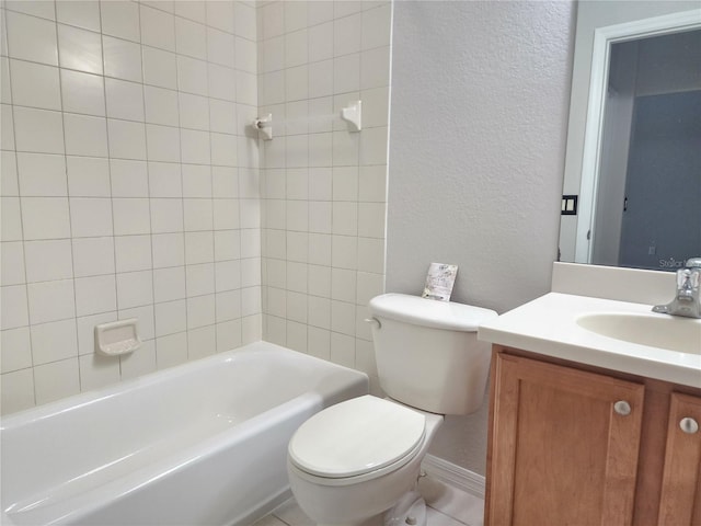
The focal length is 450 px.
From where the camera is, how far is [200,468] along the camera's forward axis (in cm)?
135

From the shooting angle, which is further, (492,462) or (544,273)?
(544,273)

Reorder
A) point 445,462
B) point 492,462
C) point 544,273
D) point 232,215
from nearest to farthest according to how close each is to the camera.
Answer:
point 492,462
point 544,273
point 445,462
point 232,215

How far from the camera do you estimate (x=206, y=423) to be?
200 centimetres

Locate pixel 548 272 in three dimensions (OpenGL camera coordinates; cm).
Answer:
(66, -3, -149)

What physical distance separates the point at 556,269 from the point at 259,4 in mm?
1850

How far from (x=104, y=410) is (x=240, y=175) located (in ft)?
3.90

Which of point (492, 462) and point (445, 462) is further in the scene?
point (445, 462)

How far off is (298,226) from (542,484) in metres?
1.51

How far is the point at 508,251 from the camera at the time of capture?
1563 millimetres

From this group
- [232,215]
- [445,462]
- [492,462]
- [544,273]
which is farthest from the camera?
[232,215]

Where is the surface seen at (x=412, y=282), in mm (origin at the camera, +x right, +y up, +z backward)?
(253, -78, -1831)

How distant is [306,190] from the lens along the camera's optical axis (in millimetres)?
2117

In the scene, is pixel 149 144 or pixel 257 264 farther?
pixel 257 264

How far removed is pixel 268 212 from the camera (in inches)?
90.7

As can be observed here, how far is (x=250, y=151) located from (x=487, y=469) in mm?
1794

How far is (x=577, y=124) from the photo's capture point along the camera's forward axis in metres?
1.40

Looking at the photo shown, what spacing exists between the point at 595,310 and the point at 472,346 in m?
0.37

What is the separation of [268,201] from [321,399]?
1.06m

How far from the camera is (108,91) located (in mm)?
1725

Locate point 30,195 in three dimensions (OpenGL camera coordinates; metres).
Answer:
(-1.12, 0.24, -1.57)

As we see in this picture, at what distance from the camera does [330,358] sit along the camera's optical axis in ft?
7.03

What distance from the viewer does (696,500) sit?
83 centimetres
